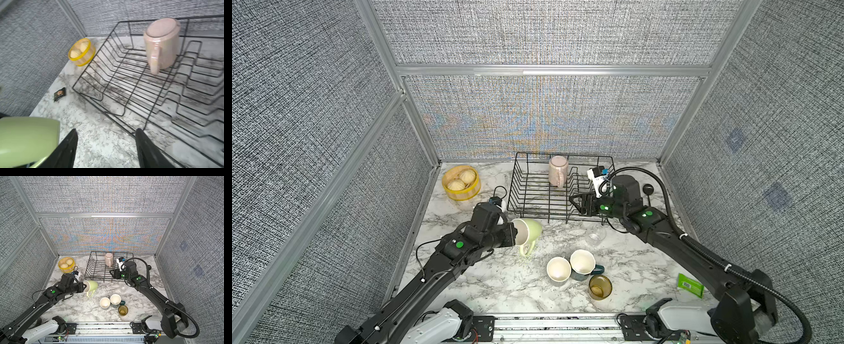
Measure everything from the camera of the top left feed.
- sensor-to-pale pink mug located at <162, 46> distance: 24.2 centimeters
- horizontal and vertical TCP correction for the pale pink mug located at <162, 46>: 14.4 centimeters right, 5.5 centimeters up
